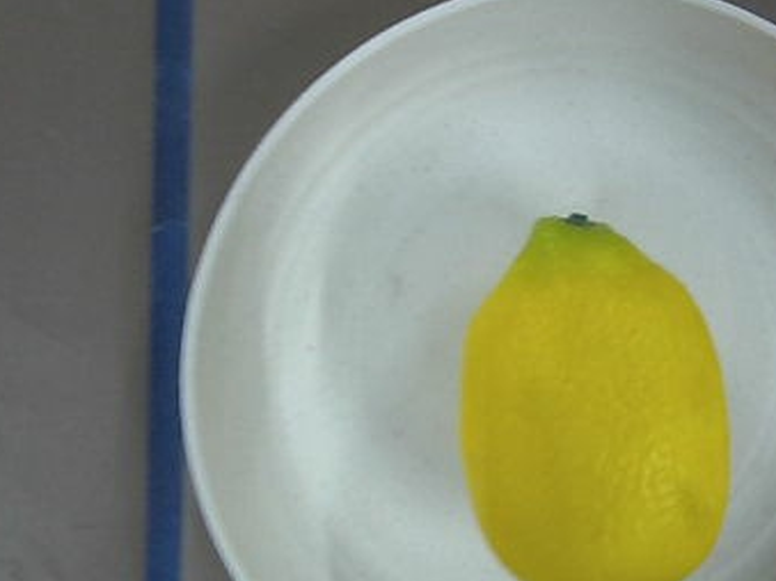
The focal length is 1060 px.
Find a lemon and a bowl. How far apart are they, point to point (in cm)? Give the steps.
Lemon: at (594, 410), depth ~ 22.4 cm
Bowl: at (639, 104), depth ~ 28.0 cm
Offset in the image plane ~ 7.5 cm
Depth offset = 28.0 - 22.4 = 5.6 cm
Total distance = sqrt(offset in the image plane**2 + depth offset**2) = sqrt(7.5**2 + 5.6**2) = 9.4 cm
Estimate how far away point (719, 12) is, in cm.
26.1
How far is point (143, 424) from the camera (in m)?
0.285
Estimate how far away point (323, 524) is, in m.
0.281
